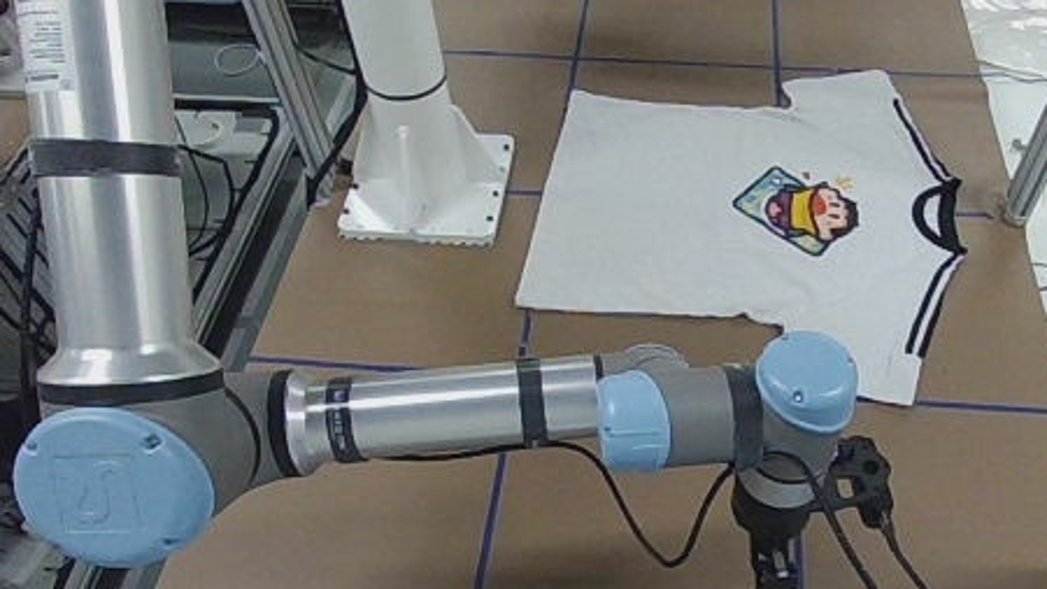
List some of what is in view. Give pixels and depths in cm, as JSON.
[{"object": "clear plastic bag", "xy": [1020, 22], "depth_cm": 197.1}]
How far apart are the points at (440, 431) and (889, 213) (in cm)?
100.1
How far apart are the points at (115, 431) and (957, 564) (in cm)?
93.7
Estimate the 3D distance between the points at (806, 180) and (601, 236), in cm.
38.4
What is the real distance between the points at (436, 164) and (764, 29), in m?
0.82
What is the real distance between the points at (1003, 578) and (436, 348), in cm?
84.5
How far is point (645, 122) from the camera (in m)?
1.60
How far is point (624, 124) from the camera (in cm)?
159.0
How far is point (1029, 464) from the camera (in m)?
1.18
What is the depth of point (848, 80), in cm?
167.4
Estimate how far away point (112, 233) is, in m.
0.56
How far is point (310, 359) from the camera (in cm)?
127.3
